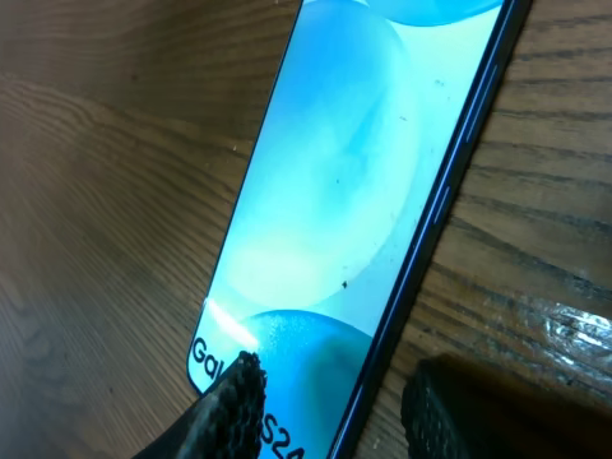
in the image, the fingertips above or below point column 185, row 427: above
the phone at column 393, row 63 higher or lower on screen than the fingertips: higher
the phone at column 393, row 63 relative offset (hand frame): right 0.013 meters; up 0.065 meters; forward 0.047 meters
